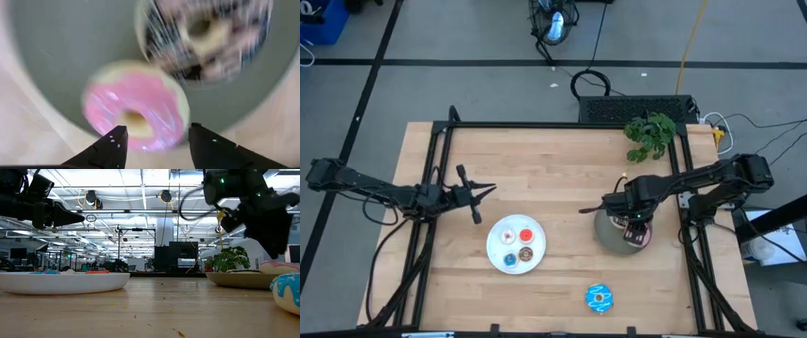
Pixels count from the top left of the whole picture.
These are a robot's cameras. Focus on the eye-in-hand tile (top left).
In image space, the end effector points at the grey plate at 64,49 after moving up.
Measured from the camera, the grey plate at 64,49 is 5 inches away.
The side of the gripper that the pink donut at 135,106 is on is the left.
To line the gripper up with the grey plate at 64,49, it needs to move 3 inches left.
